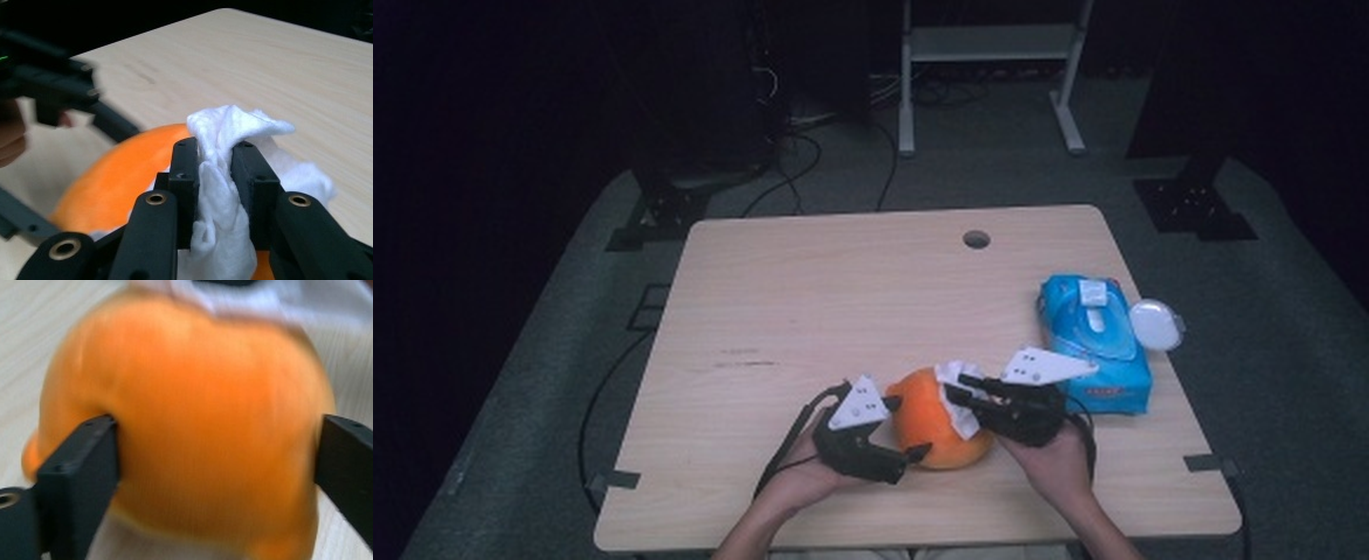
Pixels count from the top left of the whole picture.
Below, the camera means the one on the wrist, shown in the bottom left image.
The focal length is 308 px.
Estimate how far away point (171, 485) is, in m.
0.088
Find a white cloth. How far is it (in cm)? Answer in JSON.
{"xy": [314, 293], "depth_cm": 11.6}
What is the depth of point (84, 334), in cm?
8.9
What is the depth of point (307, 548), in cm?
9.5
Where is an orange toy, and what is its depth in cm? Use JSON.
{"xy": [188, 427], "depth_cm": 8.2}
